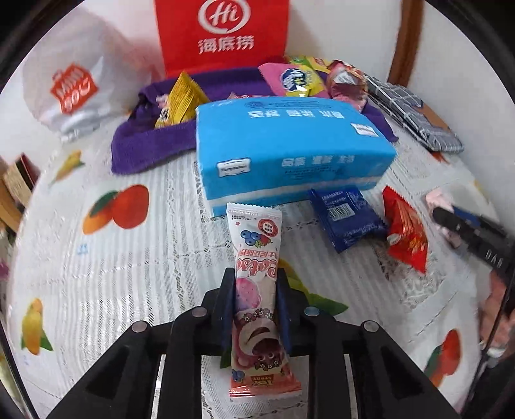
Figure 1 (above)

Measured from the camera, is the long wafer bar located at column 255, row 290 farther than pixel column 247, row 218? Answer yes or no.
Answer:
No
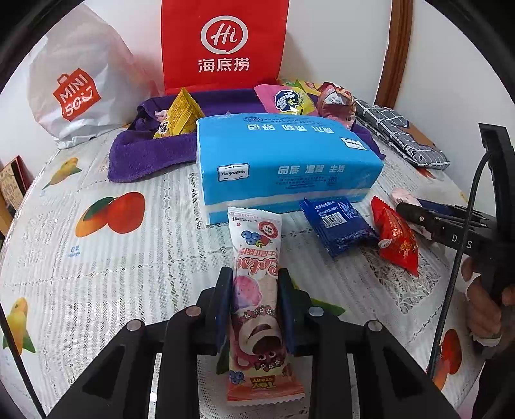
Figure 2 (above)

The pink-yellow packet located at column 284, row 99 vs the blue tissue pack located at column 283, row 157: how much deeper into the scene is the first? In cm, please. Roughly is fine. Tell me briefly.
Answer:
10 cm.
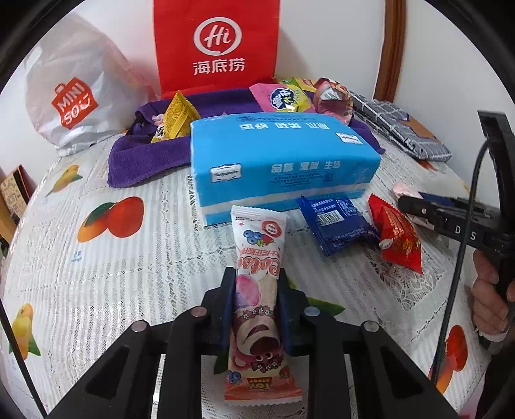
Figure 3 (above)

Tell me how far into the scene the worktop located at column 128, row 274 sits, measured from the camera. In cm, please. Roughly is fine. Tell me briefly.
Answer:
Close to 12 cm.
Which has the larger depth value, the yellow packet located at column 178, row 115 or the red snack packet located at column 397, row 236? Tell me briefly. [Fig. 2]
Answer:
The more distant is the yellow packet.
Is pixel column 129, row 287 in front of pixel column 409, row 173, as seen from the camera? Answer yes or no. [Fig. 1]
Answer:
Yes
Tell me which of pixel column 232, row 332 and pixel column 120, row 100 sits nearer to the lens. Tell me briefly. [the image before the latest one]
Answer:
Closer: pixel column 232, row 332
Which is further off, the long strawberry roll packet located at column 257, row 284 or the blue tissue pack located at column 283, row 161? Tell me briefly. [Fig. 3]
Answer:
The blue tissue pack is the more distant one.
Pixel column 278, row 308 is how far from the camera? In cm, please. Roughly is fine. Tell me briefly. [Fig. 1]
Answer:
Maybe 9 cm.
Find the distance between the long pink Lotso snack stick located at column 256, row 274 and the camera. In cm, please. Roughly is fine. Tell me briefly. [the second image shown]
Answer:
I'd estimate 10 cm.
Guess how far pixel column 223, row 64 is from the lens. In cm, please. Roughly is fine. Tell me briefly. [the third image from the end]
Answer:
Roughly 27 cm.
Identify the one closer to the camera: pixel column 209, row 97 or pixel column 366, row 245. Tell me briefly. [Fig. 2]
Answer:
Pretty sure it's pixel column 366, row 245.
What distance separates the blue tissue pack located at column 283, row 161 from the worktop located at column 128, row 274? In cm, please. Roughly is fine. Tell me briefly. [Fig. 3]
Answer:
I get 14 cm.
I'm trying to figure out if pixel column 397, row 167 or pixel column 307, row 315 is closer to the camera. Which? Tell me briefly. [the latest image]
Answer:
Pixel column 307, row 315, by the look of it.
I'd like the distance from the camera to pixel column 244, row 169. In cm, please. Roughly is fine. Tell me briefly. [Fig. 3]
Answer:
Approximately 12 cm.
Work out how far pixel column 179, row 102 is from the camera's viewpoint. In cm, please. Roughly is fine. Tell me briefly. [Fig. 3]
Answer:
Somewhere near 20 cm.
